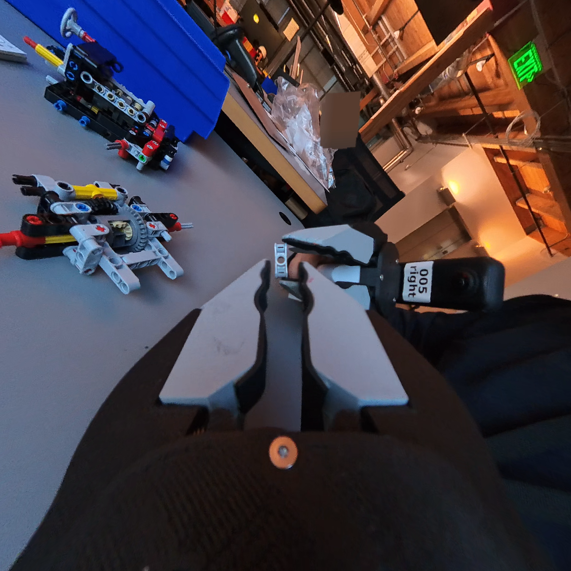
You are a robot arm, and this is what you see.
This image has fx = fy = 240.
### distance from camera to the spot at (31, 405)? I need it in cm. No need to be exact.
About 9 cm.

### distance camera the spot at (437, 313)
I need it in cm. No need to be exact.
About 39 cm.

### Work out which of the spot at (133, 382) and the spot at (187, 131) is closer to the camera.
The spot at (133, 382).

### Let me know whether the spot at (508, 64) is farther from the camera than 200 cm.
Yes.

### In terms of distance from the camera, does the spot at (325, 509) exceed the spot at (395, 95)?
No.

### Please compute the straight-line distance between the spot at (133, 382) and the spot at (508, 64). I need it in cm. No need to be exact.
About 457 cm.

